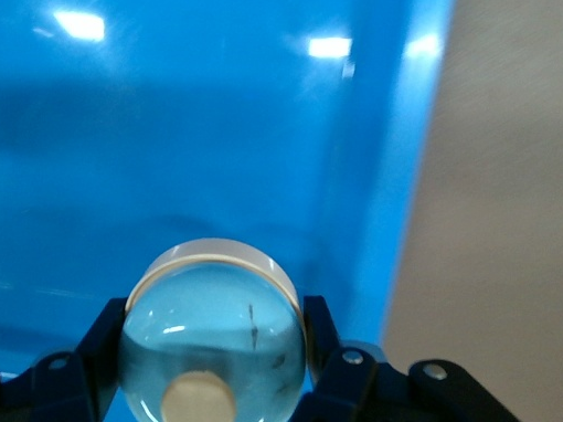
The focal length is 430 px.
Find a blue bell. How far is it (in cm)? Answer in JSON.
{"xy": [214, 340], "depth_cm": 11.9}
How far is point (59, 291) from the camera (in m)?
0.20
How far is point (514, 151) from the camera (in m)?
0.18
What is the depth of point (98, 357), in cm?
12.0
